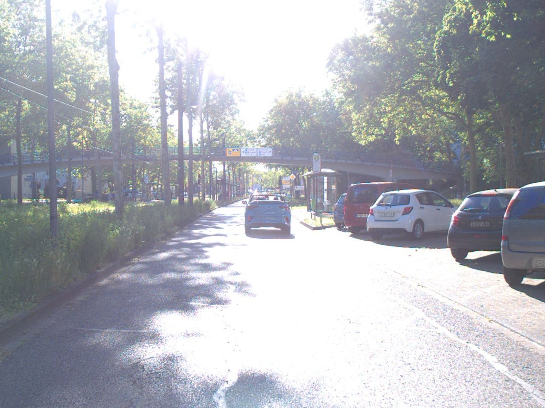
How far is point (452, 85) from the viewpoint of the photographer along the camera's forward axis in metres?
23.3

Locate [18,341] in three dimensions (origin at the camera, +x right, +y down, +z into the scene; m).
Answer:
(-2.58, 1.34, 6.44)

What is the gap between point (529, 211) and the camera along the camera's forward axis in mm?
10219

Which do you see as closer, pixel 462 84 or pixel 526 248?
pixel 526 248

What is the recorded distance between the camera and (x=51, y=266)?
8.67 metres

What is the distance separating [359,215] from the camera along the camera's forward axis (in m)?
23.4

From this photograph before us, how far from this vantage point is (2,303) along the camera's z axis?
7029 mm

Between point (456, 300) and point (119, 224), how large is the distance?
9.29 meters

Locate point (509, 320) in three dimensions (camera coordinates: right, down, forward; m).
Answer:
(2.91, 1.37, 7.97)

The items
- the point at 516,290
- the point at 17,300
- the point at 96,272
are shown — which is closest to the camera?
the point at 17,300

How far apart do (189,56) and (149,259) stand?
3041 centimetres

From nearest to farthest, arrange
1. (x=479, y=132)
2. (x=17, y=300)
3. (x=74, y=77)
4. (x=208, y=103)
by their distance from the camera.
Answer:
(x=17, y=300)
(x=74, y=77)
(x=479, y=132)
(x=208, y=103)

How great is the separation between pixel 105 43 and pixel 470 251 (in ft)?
37.1

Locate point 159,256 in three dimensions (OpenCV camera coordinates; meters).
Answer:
(-2.70, 1.19, 15.09)

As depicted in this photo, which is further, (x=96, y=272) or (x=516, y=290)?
(x=96, y=272)

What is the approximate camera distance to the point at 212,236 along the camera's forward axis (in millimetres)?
22082

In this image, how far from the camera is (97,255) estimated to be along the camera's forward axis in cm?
1092

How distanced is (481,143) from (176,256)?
1550 inches

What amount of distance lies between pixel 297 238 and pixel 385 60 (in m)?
17.6

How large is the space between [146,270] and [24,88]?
3331 centimetres

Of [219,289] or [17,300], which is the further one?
[219,289]

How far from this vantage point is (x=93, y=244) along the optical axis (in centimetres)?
1140

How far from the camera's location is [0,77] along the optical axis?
38481mm
